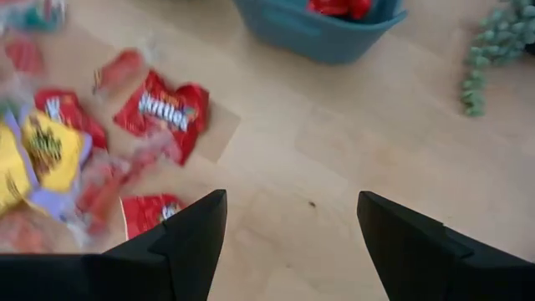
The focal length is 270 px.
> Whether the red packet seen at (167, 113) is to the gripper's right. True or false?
False
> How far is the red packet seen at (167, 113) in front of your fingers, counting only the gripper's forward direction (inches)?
5.4
